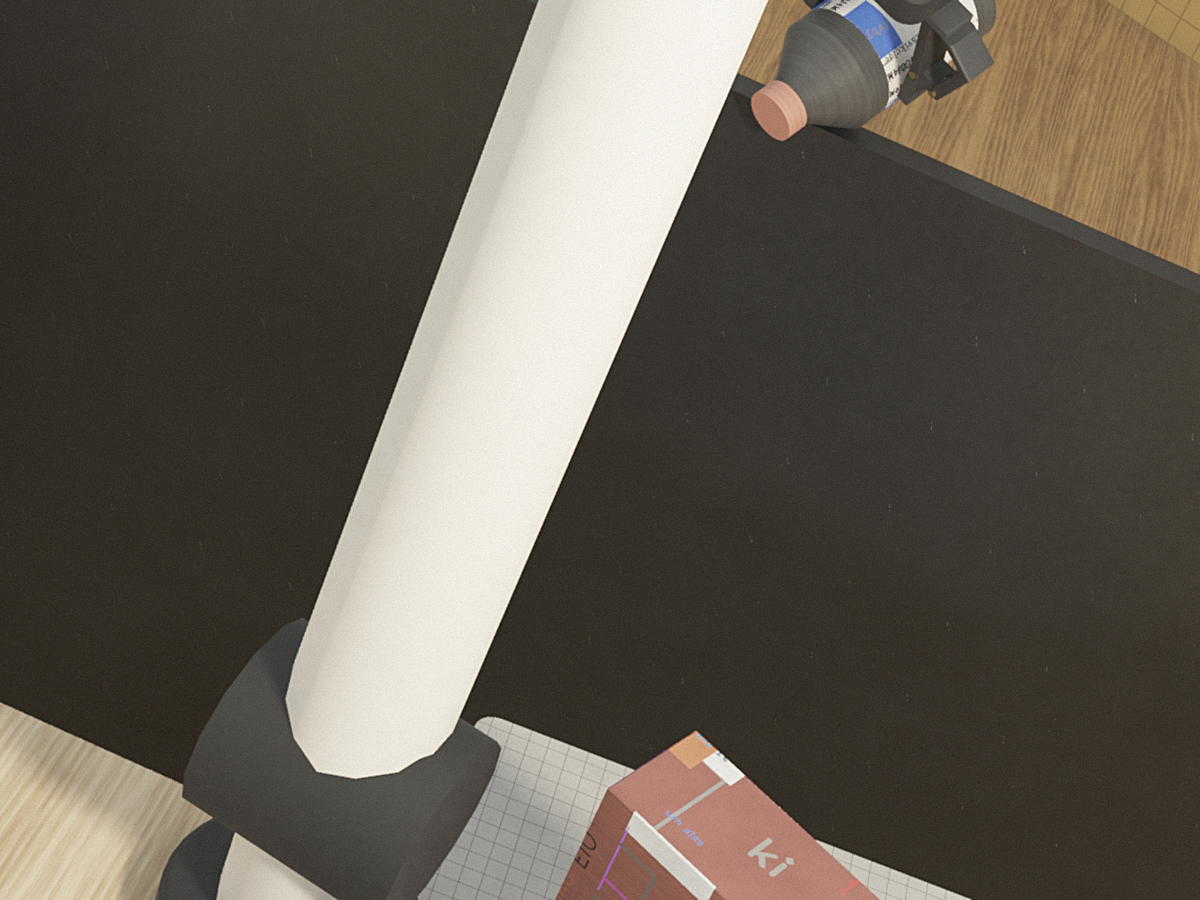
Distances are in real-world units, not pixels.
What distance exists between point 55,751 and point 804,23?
1.841 feet

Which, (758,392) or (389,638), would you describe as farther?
(758,392)

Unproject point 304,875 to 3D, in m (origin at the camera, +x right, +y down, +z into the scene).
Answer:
(-0.137, 0.198, 1.131)

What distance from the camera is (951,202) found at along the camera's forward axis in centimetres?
135.2

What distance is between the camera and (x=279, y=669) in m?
1.124

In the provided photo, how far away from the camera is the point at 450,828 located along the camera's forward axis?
1160mm

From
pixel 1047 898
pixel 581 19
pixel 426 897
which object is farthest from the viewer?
pixel 1047 898

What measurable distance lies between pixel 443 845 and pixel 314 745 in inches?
3.99

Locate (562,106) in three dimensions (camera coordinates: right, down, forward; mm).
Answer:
(-14, -128, 907)

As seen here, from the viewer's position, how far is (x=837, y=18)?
1.316m

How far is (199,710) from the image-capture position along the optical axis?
175.8 cm

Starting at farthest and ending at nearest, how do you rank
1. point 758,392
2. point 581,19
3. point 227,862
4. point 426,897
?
point 758,392, point 426,897, point 227,862, point 581,19

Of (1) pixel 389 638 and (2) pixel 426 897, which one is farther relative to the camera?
(2) pixel 426 897

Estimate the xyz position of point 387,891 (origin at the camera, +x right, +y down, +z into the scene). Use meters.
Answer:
(-0.096, 0.200, 1.104)

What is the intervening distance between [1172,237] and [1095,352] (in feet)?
7.025

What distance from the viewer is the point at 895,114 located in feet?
11.351

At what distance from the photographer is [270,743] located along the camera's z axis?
1.112 metres

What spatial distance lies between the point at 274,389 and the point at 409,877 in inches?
20.09

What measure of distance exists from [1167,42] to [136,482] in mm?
2644

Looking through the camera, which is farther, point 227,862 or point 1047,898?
point 1047,898

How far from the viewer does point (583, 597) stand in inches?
62.74

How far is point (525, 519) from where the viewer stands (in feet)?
3.375

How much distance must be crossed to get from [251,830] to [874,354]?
0.494m
